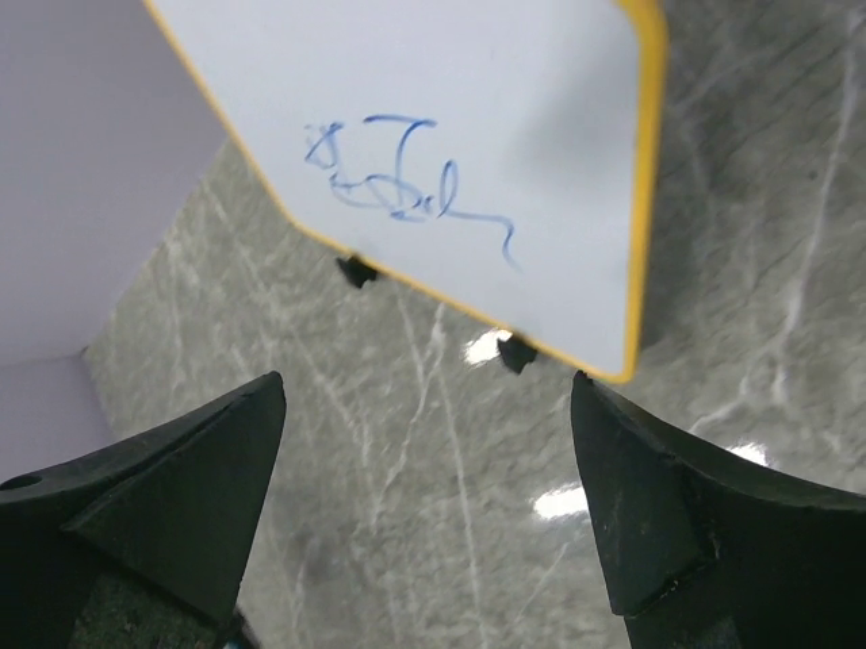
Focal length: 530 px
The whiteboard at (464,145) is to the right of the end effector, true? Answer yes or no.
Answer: Yes
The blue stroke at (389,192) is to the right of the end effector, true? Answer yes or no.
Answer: No
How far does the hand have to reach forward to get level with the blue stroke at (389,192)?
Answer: 15.7cm
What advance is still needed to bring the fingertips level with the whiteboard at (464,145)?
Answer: 11.2cm
